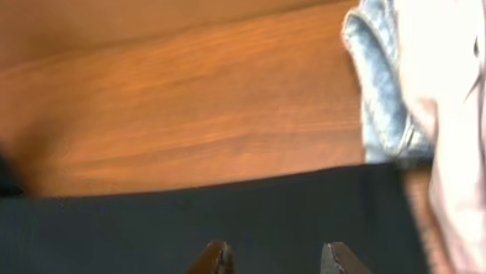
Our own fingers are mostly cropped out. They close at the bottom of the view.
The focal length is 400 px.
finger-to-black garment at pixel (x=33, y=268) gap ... 36.8 centimetres
